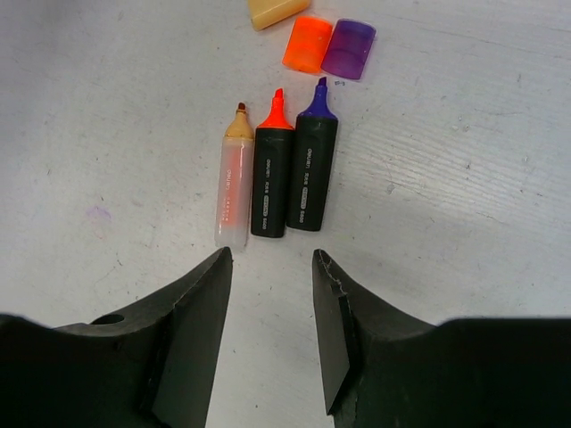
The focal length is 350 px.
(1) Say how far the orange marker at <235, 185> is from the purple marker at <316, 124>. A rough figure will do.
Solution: Approximately 0.07 m
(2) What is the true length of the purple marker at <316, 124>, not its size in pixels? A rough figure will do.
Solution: Approximately 0.10 m
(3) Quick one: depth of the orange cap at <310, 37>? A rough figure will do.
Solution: Approximately 0.22 m
